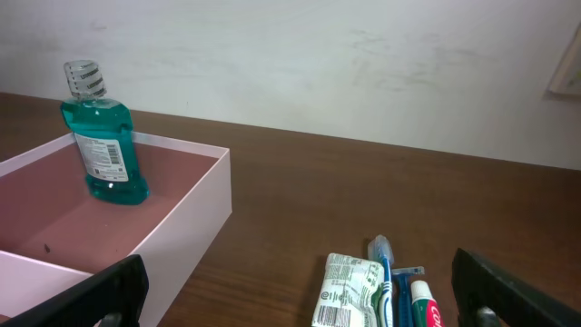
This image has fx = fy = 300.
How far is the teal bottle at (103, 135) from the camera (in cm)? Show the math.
Physical size: about 17.3 cm
Opposite edges: (77, 61), (128, 204)
Apparent size = sqrt((128 - 77)^2 + (204 - 61)^2) = 152 px
Distance = focal length * physical size / apparent size = 300 * 17.3 / 152 = 34.1 cm
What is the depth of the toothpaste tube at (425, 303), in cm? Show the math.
Physical size: about 2.0 cm
Opposite edges: (412, 306), (436, 302)
Apparent size = sqrt((436 - 412)^2 + (306 - 302)^2) = 24 px
Distance = focal length * physical size / apparent size = 300 * 2.0 / 24 = 25.0 cm
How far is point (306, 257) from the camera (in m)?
0.33
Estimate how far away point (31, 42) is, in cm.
64.7
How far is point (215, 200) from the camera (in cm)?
32.2
